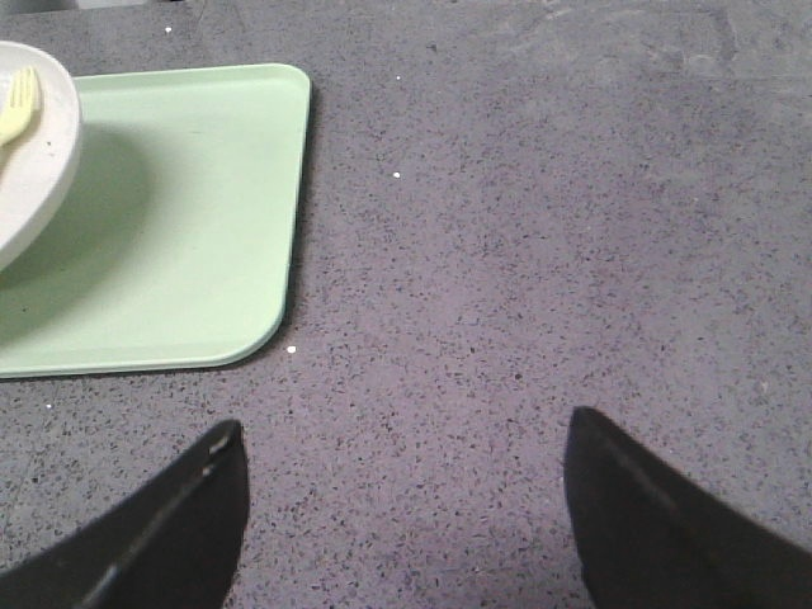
Q1. how far sideways is the tray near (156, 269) from the tool tip
A1. Left by 149 millimeters

Q2. Alignment to the fork, two components please: lateral and vertical.
A2. Left by 235 millimeters, up by 49 millimeters

Q3. Tell me the distance from the viewpoint to the tray.
A3. 368 millimeters

Q4. Robot, how far forward along the gripper's axis is the fork from your fingertips?
A4. 301 millimeters

